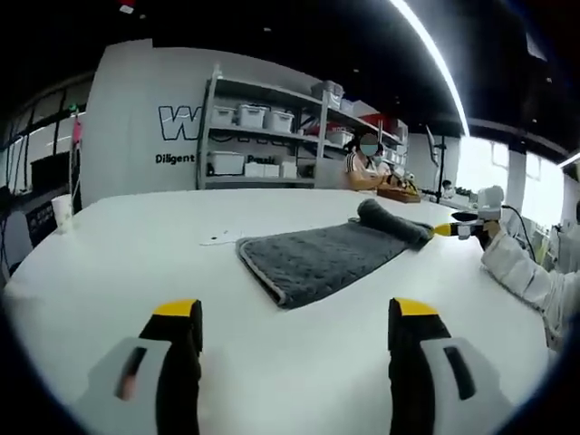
The offset in depth of the spot at (196, 172) relative to the spot at (439, 308) is 2.08 meters.
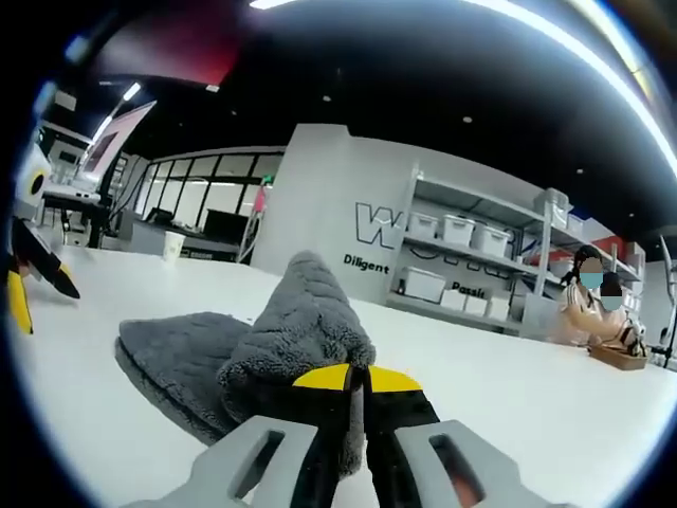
The offset in depth of the spot at (169, 179) relative to the spot at (287, 254) is 1.39 meters.
